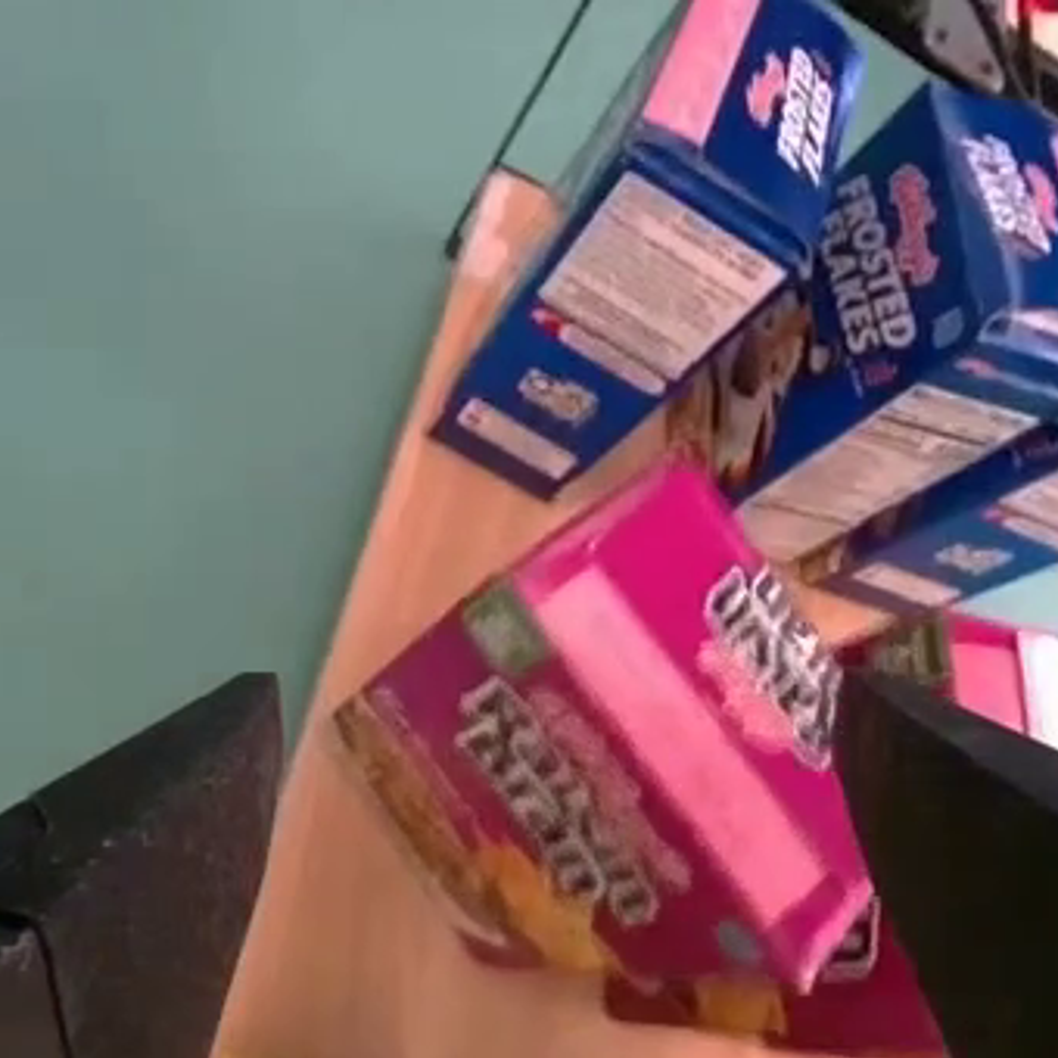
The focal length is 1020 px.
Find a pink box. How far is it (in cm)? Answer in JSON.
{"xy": [589, 751], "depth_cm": 14.5}
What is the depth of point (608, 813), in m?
0.15
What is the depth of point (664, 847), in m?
0.14
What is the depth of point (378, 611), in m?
0.26
